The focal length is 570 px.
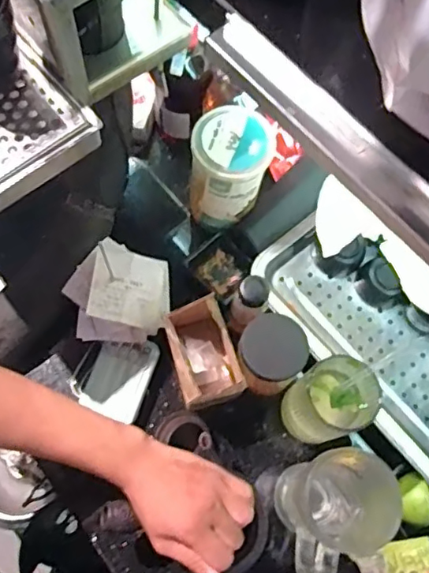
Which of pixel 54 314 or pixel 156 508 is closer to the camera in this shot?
pixel 156 508

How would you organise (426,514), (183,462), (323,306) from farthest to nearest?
(323,306), (426,514), (183,462)

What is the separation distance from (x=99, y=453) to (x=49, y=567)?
0.301 metres

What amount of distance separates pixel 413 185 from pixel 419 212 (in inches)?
0.85

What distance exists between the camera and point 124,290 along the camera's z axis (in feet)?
2.007

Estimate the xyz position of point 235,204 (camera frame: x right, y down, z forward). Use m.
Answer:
(0.024, -0.095, 0.646)

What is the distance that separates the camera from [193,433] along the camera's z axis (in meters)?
0.588

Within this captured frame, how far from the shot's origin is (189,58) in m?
0.637

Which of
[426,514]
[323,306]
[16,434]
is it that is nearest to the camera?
[16,434]

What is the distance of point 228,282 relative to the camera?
2.266 ft

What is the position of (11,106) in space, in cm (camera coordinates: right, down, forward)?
(-17.2, -15.2, 46.5)

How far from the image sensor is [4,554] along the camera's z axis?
1.119 metres

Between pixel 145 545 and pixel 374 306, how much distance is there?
14.39 inches

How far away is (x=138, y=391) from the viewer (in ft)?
2.038

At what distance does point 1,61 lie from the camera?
17.05 inches

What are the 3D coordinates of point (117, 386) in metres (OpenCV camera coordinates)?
(-0.106, 0.109, 0.620)

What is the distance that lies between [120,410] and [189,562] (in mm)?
177

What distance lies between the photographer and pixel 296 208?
686mm

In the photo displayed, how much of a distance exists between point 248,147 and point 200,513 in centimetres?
35.8

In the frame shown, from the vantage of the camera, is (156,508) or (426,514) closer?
(156,508)

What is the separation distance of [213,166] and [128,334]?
204 mm

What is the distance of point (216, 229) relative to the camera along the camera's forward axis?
692 mm

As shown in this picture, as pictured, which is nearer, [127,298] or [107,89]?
[107,89]
